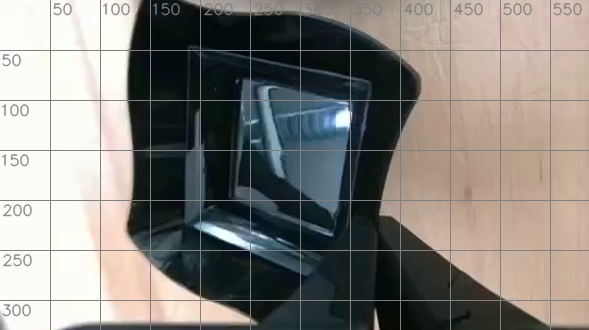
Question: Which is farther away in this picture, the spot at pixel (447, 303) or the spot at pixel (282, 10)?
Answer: spot at pixel (282, 10)

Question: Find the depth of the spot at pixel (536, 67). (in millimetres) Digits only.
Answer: 147

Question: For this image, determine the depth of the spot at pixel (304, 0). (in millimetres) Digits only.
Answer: 161

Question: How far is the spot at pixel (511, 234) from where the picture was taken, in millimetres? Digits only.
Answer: 162

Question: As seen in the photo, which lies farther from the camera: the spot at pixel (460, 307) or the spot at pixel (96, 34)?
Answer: spot at pixel (96, 34)

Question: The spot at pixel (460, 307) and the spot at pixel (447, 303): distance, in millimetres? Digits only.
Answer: 2

